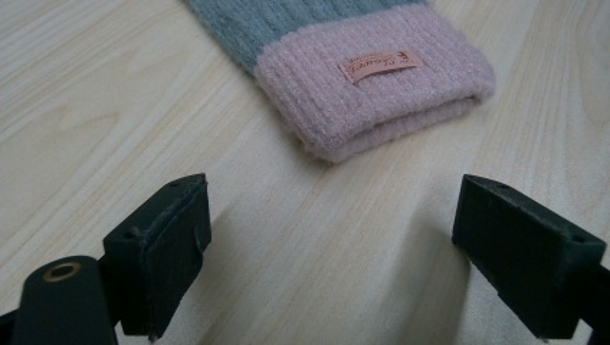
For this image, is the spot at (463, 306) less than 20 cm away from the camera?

Yep

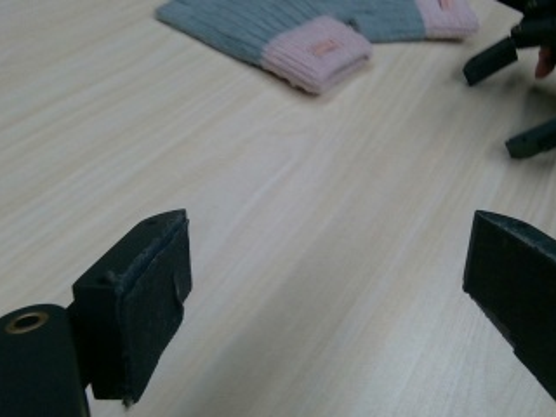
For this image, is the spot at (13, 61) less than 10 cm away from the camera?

Nope

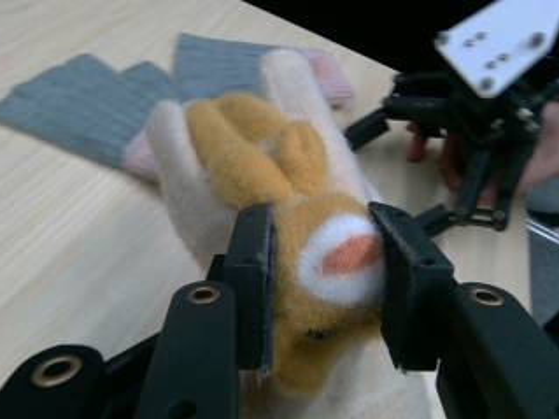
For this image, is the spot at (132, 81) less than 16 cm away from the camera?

Nope

